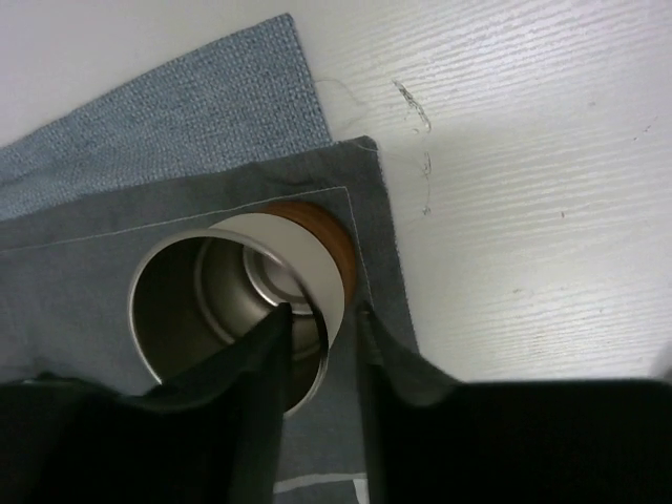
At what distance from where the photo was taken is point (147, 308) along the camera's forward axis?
156 millimetres

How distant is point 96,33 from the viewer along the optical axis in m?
0.213

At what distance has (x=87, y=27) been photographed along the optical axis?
0.699ft

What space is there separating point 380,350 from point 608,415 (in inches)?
2.64

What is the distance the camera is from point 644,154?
0.180 metres

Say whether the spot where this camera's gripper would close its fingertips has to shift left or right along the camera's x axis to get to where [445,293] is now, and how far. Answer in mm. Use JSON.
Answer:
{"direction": "right", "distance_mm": 61}

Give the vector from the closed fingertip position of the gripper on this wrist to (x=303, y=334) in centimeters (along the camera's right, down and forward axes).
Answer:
(-1.0, 1.6, 3.5)

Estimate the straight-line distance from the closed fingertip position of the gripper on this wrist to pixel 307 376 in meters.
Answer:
0.026

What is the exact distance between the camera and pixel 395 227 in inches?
8.25

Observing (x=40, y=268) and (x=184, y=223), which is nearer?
(x=184, y=223)

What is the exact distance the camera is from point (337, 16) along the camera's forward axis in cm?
18.8

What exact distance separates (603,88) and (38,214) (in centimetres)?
30.3

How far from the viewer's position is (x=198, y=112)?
211 millimetres

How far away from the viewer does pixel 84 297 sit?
25.5 cm

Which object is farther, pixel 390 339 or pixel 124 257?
pixel 124 257

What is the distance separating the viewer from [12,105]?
0.768 feet

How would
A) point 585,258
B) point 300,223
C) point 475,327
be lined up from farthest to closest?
point 475,327 → point 585,258 → point 300,223

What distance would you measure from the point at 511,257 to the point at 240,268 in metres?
0.131

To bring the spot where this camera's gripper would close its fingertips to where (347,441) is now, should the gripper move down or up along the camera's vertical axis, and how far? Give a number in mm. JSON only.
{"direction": "down", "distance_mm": 93}

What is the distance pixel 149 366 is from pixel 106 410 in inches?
5.17

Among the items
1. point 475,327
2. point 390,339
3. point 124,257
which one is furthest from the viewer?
point 124,257

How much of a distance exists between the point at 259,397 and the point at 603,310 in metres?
0.188

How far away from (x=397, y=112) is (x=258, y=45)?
73mm

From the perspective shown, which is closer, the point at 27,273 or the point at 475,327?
the point at 475,327

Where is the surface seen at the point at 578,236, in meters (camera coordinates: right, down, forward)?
(0.113, -0.009, 0.194)

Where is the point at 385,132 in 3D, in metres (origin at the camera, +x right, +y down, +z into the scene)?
(0.023, -0.058, 0.198)

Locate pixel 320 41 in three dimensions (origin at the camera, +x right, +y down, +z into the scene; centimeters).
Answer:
(-0.8, -10.0, 19.2)
